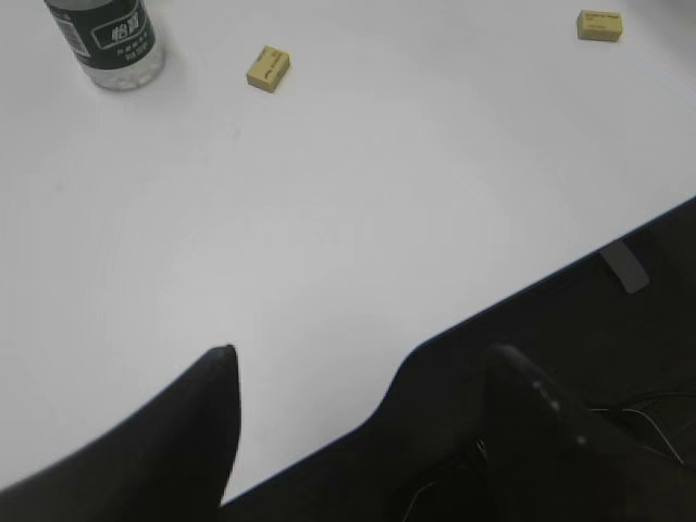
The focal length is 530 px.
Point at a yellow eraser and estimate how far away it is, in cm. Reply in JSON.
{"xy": [272, 64], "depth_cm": 40.5}
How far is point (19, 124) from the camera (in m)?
0.389
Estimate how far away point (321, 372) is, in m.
0.319
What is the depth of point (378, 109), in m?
0.403
